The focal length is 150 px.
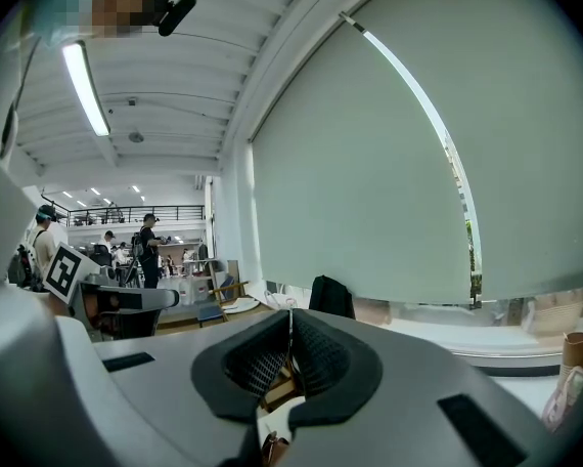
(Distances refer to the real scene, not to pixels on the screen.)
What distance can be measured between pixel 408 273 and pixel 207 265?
3.063 meters

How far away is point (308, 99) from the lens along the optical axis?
93.4 centimetres

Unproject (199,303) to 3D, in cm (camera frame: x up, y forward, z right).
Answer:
(-120.9, 233.5, -158.1)

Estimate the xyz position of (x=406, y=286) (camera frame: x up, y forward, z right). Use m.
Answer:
(-0.225, 0.550, 0.487)

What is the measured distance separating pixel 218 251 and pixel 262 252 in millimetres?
2028

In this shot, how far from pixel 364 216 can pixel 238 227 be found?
1422mm

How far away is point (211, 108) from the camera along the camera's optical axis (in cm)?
152.2

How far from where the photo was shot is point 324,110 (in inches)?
32.52

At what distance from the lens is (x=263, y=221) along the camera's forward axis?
1619mm

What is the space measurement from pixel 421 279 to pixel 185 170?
10.745 feet

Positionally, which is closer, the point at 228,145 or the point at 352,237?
the point at 352,237

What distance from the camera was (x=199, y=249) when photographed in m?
6.110

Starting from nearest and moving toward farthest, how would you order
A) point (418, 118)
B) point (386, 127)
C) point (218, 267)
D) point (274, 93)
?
point (418, 118), point (386, 127), point (274, 93), point (218, 267)

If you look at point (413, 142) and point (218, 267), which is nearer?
point (413, 142)

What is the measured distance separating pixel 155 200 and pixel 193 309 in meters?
6.413

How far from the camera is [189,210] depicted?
263.57 inches

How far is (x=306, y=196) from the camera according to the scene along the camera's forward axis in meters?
1.039

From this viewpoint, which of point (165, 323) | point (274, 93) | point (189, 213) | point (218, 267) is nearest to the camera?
point (274, 93)

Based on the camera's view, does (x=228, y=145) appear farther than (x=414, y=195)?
Yes

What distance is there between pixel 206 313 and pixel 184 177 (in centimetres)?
742.5

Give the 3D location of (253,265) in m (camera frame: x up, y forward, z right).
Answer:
(-0.363, 1.705, -0.433)

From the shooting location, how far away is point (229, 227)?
2160mm

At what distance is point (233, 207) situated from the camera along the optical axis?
6.295 ft
